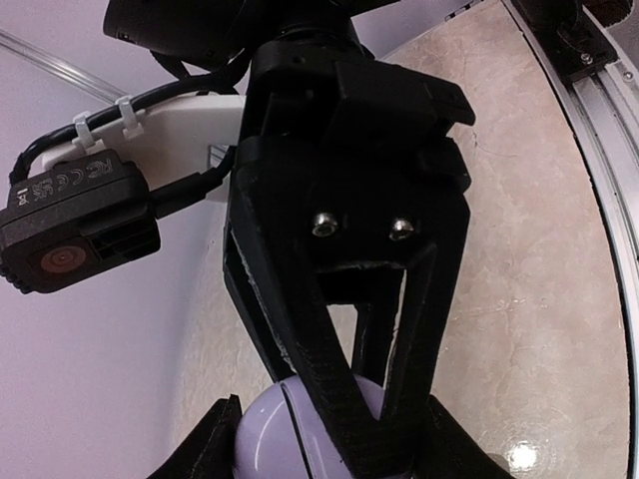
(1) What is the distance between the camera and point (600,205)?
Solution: 0.21 metres
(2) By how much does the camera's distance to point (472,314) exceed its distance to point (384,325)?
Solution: 0.16 metres
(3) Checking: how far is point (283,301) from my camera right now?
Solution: 0.08 metres
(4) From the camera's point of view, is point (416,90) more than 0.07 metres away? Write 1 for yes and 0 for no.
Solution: 1
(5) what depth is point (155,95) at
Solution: 0.09 metres
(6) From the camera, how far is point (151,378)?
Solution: 0.63 metres
